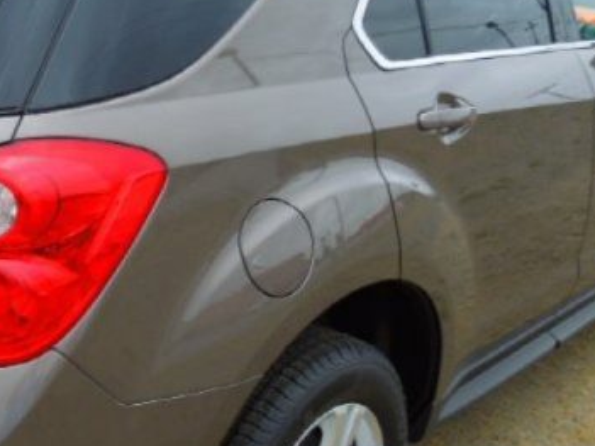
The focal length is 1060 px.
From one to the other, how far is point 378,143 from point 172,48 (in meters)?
0.56

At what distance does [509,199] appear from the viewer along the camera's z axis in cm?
281

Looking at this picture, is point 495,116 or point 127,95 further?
point 495,116

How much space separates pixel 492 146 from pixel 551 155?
354 millimetres

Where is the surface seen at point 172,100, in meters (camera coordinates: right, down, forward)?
(-0.22, -0.22, 1.87)

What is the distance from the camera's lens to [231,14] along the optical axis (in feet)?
6.71

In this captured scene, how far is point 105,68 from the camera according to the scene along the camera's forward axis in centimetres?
181

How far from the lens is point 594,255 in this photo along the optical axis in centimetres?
346

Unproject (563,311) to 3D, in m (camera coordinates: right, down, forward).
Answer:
(0.81, 0.27, 3.40)

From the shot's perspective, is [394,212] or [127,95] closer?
[127,95]

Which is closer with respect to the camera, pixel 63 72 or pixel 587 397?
pixel 63 72

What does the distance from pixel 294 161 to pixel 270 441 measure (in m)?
0.54

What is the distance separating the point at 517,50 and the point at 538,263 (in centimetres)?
60

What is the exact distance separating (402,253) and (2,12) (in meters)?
1.03

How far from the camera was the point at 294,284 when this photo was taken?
202cm

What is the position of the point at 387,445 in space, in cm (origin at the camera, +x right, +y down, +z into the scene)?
(21, 52, 253)

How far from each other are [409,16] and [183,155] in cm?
89

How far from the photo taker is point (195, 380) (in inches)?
73.3

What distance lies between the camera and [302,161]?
2.07m

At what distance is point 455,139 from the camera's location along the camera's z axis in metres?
2.55

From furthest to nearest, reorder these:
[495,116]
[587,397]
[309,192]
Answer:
[587,397] → [495,116] → [309,192]

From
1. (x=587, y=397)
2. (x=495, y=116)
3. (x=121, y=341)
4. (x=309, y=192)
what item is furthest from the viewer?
(x=587, y=397)

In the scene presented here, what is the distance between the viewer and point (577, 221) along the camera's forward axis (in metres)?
3.23
